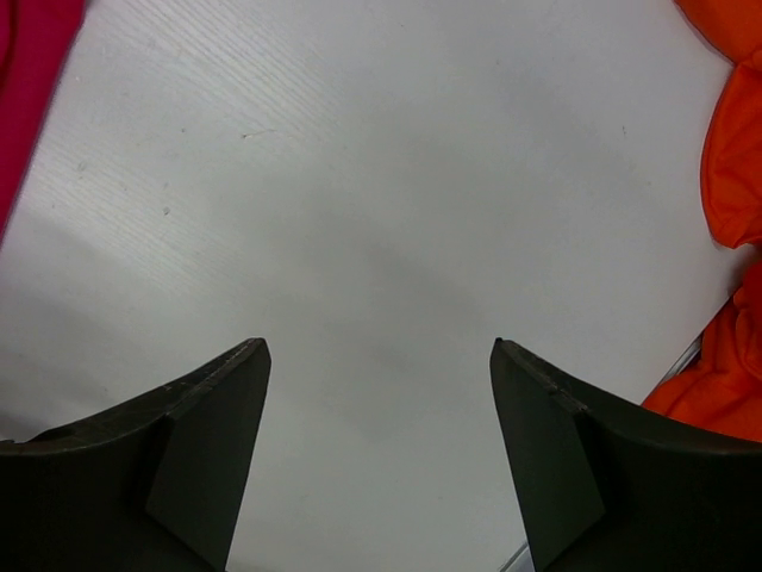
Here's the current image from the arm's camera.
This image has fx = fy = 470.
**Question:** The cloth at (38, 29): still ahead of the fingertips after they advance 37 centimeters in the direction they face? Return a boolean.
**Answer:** false

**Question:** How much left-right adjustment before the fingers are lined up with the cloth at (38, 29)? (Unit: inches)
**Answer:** left: 7.3 inches

